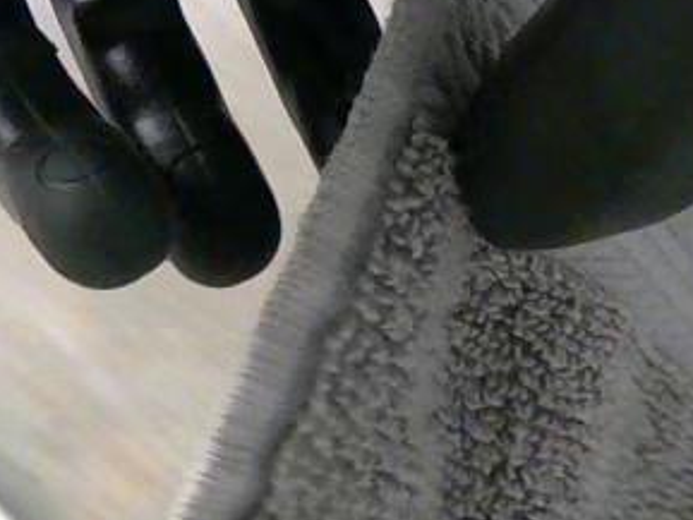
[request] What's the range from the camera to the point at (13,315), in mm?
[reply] Approx. 656 millimeters
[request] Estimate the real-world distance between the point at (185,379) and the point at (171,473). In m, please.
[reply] Approx. 0.060 meters
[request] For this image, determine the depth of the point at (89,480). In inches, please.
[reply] Approx. 24.3 inches
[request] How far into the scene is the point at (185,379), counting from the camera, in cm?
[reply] Approx. 60.8 centimeters
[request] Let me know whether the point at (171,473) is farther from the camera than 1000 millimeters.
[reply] No
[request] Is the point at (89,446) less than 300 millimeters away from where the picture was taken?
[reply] No
